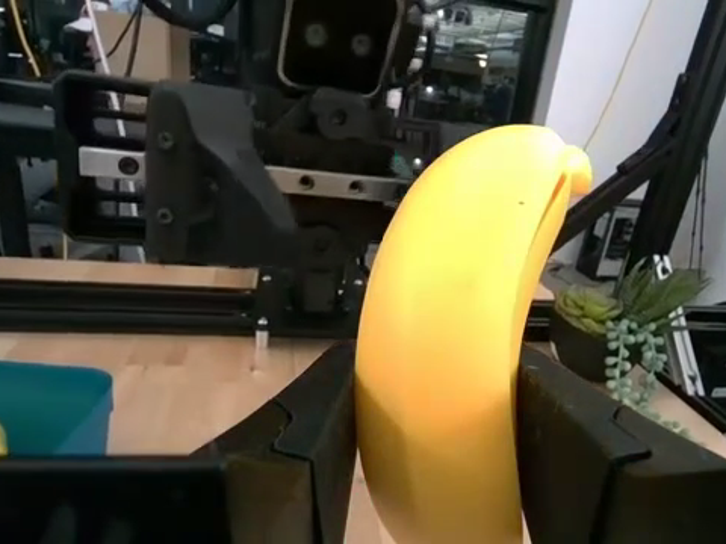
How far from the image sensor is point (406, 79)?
0.211m

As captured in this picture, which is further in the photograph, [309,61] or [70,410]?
[70,410]

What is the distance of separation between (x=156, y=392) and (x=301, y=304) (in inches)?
6.11

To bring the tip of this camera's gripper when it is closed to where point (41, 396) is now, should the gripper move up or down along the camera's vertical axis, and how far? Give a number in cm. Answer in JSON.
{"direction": "down", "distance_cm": 5.3}

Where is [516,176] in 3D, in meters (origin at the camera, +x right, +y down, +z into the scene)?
(0.029, -0.018, 0.091)

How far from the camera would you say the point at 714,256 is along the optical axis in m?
2.891

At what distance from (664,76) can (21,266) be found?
3.253 meters

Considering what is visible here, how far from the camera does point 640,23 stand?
8.993 ft

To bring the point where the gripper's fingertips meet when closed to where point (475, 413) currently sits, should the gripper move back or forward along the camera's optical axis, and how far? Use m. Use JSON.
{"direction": "back", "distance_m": 0.027}

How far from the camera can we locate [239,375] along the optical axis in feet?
1.377

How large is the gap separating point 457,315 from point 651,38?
3400mm

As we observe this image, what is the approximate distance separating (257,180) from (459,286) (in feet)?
0.260

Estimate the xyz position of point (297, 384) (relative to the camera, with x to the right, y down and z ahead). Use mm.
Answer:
(-11, 18, 81)

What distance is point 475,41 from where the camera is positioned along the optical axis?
3.283m

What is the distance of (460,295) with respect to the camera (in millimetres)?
86

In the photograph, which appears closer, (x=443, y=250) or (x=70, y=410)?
(x=443, y=250)

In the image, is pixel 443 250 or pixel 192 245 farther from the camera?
pixel 192 245

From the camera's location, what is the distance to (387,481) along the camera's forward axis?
86mm

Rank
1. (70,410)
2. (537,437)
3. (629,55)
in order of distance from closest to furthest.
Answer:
(537,437), (70,410), (629,55)

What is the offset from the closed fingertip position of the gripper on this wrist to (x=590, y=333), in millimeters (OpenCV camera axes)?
(196, 37, 335)

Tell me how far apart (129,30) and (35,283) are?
1.559 feet

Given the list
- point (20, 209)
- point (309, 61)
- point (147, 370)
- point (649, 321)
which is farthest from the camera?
point (20, 209)

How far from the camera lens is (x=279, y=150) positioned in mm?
193

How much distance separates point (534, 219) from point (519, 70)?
3.587m

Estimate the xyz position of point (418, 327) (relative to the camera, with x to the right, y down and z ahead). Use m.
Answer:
(0.010, 0.010, 0.085)

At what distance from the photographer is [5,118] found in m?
0.703

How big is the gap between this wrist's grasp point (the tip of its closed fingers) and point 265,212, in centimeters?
6.2
